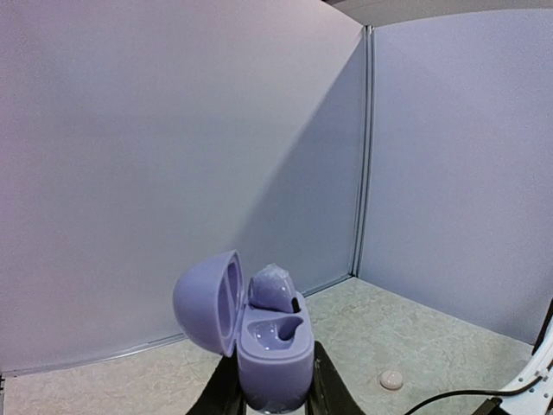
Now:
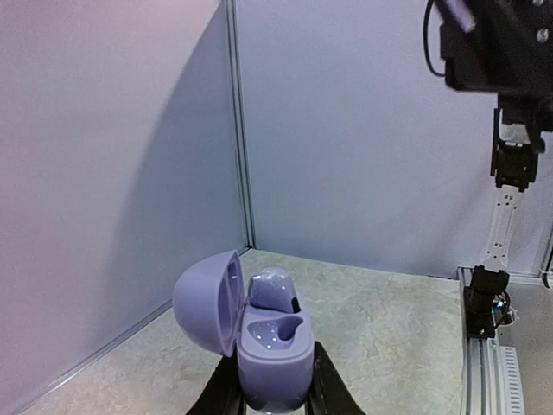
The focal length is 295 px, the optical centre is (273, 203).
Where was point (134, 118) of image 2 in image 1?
[276, 133]
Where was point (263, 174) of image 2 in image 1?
[380, 209]
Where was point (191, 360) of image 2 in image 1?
hidden
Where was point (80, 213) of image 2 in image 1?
[212, 207]
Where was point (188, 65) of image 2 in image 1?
[329, 94]
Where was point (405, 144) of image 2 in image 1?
[517, 203]
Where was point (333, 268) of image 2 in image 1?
[426, 311]
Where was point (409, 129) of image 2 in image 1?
[522, 188]
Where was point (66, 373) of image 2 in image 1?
[153, 342]
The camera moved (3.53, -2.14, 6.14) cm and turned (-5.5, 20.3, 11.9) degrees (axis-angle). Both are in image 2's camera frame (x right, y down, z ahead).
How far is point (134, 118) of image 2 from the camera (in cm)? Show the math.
Same point in image 1: (276, 133)
Lens distortion: too large to triangulate
Depth by eye ≈ 62.3 cm
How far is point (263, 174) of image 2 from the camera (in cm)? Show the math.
Same point in image 1: (380, 209)
Lens distortion: small
With the camera's turn undone = (380, 209) rotated by (5.5, -20.3, -11.9) degrees = (268, 171)
Shift in x = 268 - 263 = 5 px, too small to triangulate
Depth by eye ≈ 100.0 cm
